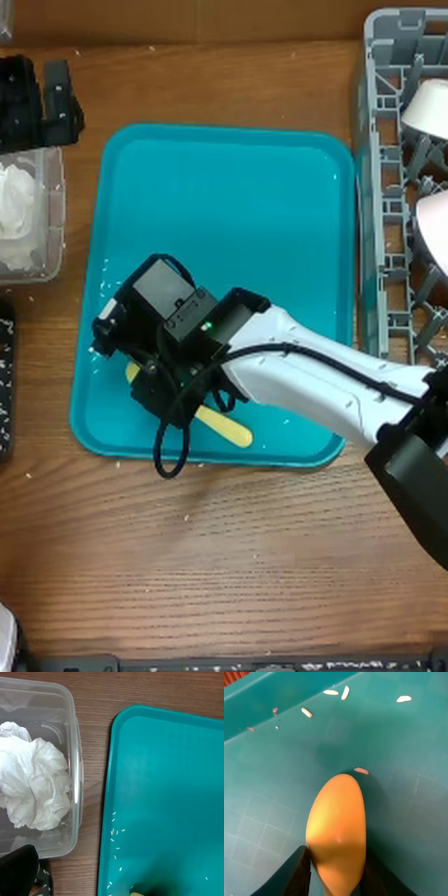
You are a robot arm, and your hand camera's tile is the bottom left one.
the white napkin near column 34, row 784 left-right relation to gripper - left
forward gripper travel left to the white napkin near column 34, row 784 - 176 millimeters
